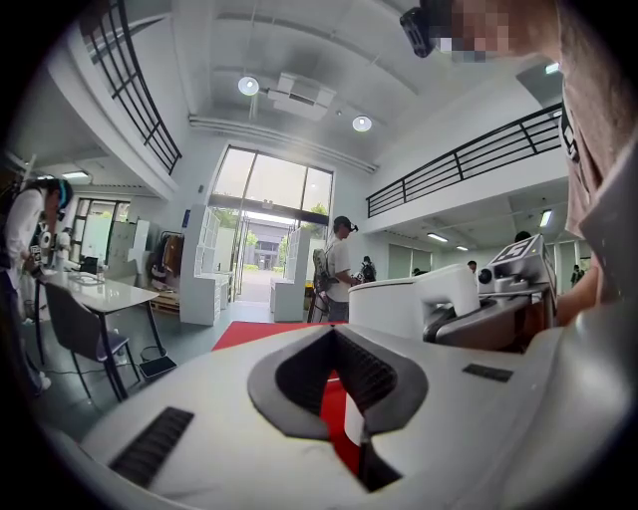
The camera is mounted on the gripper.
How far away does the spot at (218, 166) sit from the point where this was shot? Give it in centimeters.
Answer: Close to 296.8 centimeters.
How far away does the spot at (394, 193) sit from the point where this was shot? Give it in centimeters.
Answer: Close to 365.5 centimeters.
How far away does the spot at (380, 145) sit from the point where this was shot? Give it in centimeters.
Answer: Close to 400.4 centimeters.
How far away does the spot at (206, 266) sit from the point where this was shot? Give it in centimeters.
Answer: Close to 228.3 centimeters.
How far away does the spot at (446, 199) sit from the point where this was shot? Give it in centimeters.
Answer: Close to 213.6 centimeters.
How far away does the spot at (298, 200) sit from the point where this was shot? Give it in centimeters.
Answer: Close to 392.9 centimeters.
